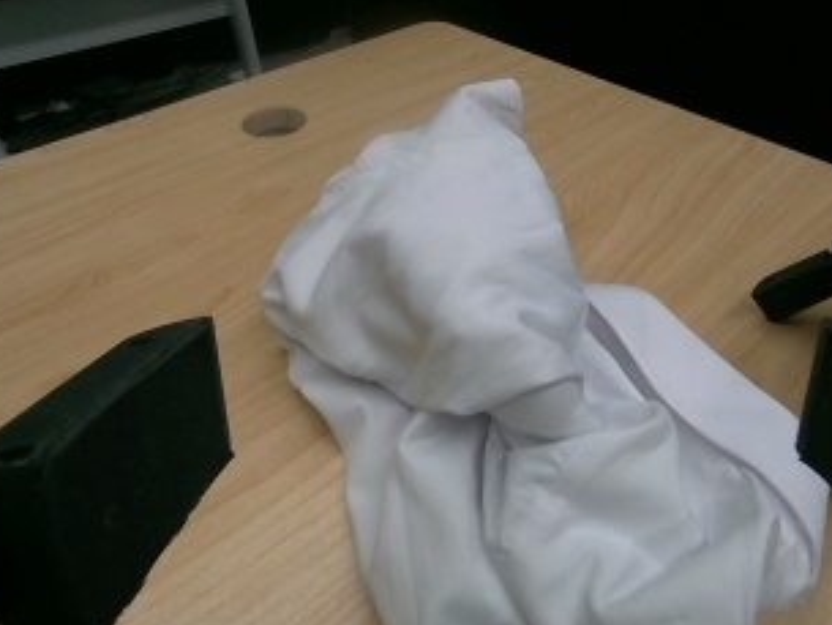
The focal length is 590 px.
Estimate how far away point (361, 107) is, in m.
0.47
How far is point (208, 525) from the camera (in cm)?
22.3
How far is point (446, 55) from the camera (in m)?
0.55
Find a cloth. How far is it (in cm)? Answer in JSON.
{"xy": [492, 388], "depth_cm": 18.4}
